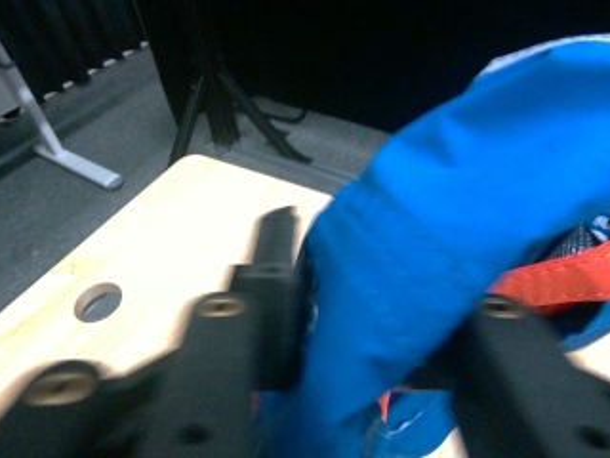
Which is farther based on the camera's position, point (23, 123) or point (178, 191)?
point (23, 123)

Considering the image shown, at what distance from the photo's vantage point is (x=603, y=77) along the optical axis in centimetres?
7.5

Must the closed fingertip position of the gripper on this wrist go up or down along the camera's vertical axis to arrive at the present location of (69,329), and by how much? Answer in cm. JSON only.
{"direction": "down", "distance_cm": 9.2}

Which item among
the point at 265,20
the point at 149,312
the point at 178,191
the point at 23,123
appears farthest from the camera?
the point at 23,123

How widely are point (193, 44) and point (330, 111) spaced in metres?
0.557

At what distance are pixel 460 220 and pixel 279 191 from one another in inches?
17.91

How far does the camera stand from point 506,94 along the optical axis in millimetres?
82

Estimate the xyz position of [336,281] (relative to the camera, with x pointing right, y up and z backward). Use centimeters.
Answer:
(0.6, -1.1, -8.4)

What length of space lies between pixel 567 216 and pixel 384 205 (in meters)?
0.034

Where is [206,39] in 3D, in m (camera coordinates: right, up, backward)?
(-0.317, 0.613, -1.327)

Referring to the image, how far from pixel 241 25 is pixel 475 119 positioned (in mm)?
1613

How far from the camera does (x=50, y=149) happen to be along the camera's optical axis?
1623 mm

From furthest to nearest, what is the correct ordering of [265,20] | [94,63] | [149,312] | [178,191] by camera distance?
[94,63], [265,20], [178,191], [149,312]

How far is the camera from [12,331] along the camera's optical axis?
0.409 meters

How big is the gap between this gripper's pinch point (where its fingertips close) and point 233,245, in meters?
0.370

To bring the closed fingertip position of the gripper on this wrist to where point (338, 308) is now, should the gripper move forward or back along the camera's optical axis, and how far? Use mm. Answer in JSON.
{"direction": "back", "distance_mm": 22}

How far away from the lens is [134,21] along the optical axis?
2.215 metres

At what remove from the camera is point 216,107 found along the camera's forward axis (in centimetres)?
151.1

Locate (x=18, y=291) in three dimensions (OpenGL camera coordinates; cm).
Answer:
(-86.0, -18.6, -121.5)

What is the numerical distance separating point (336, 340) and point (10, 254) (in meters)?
1.573

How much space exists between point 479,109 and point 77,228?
1541 millimetres

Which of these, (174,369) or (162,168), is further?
(162,168)

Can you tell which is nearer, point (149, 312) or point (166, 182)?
point (149, 312)

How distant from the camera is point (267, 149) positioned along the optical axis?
1.594m

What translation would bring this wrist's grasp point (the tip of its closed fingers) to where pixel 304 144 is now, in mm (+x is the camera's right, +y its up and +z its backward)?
(-12, 336, -1489)

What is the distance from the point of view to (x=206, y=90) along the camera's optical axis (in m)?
1.463

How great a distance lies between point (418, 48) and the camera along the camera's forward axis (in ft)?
4.042
